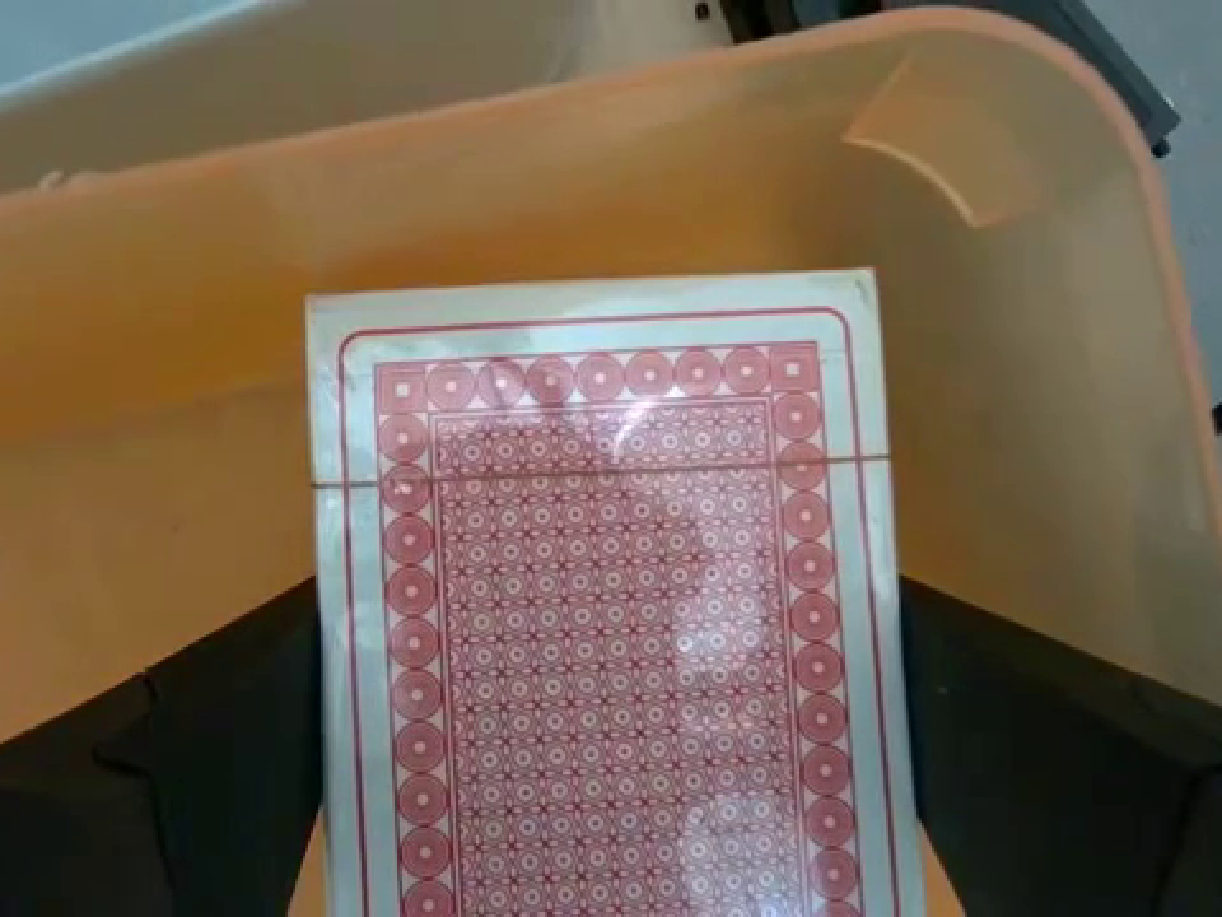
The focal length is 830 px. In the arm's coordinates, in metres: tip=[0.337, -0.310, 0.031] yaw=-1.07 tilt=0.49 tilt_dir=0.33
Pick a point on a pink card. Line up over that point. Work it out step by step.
Pink card: at (617, 739)
Spot straight below the gripper: (602, 604)
Error right in the image ≈ -0.002 m
Error up in the image ≈ -0.014 m
Image right, in the arm's axes = (cos(yaw), sin(yaw)) = (cos(-1.07), sin(-1.07)) = (0.480, -0.877)
Image up, in the arm's axes = (-sin(yaw), cos(yaw)) = (0.877, 0.480)
Move = error right · image right + error up · image up = -0.002 · (0.480, -0.877) + (-0.014) · (0.877, 0.480) = (-0.013, -0.005) m
New position = tip + move = (0.337, -0.310) + (-0.013, -0.005) = (0.324, -0.315) m
Length of the move = √((-0.013)² + (-0.005)²) = 0.014 m
Lined up to begin with (within 0.02 m)? 0.014 < 0.02, so yes
